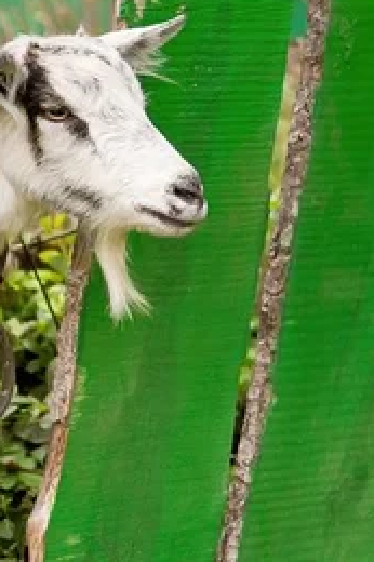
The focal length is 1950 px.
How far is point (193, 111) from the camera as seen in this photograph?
3565mm

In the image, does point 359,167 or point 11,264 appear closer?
point 359,167

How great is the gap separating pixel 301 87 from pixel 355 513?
0.91 metres

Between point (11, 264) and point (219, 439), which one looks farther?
point (11, 264)

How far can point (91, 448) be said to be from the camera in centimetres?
359

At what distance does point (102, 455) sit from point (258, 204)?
0.55m

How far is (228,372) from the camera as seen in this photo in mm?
3725

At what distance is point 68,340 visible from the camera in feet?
11.5

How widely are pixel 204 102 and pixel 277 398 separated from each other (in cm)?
62

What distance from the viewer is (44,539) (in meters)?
3.59

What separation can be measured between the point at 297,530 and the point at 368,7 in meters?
1.04

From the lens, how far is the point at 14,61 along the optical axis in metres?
3.68

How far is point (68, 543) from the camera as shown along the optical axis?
3.62m

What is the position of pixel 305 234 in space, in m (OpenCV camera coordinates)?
(0.23, -0.09, 3.75)

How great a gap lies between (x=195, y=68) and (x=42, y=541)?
35.8 inches

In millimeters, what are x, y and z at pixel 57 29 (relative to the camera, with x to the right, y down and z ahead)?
(-494, -958, 7477)

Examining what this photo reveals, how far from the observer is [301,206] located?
3724 mm

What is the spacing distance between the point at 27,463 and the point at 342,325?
1.40 metres

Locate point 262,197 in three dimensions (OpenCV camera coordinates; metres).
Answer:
(0.14, -0.15, 3.67)

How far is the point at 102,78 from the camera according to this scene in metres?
3.54
